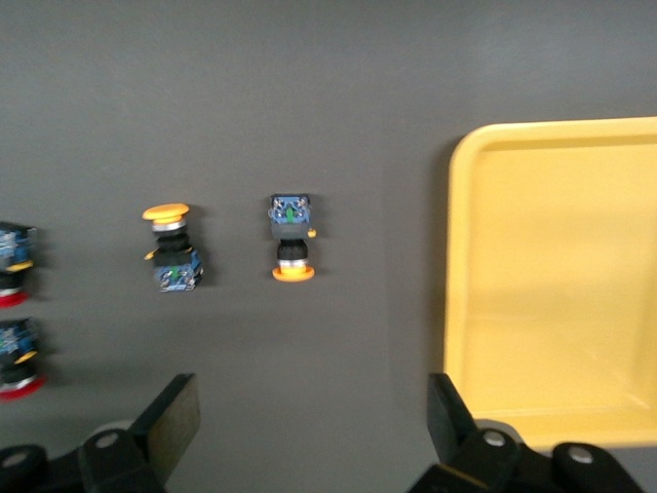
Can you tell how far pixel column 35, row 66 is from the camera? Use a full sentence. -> The distance between the lens and pixel column 35, row 66 is 345 millimetres.
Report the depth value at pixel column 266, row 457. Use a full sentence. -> Looking through the camera, pixel column 266, row 457 is about 454 millimetres away.
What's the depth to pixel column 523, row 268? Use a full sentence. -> Along the camera's viewing axis, pixel column 523, row 268 is 391 millimetres out.
